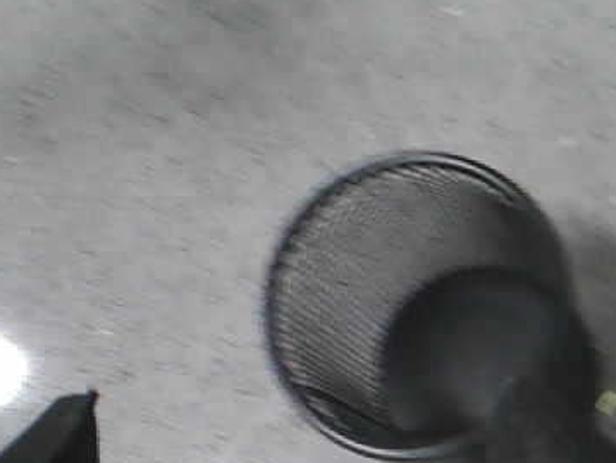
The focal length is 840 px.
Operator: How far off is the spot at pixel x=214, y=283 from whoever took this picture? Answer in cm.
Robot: ~37.6 cm.
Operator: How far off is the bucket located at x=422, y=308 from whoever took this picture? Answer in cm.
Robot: ~32.6 cm.
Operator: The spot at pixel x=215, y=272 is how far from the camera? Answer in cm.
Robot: ~37.8 cm.
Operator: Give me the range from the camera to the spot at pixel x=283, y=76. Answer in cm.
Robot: ~40.6 cm.
